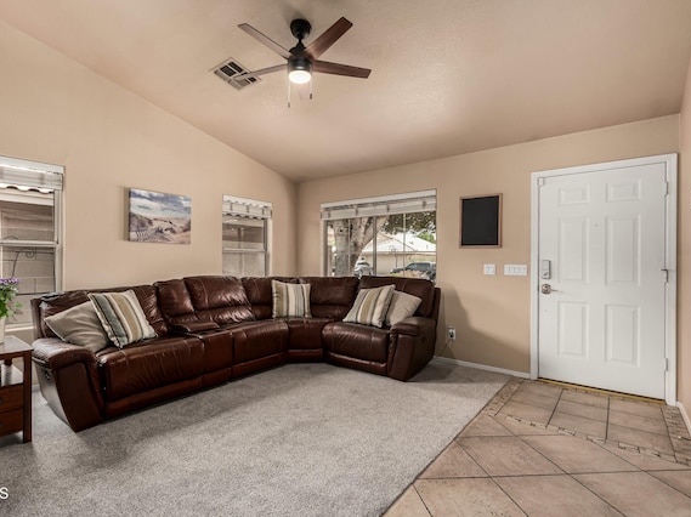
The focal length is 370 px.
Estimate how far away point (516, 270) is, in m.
3.780
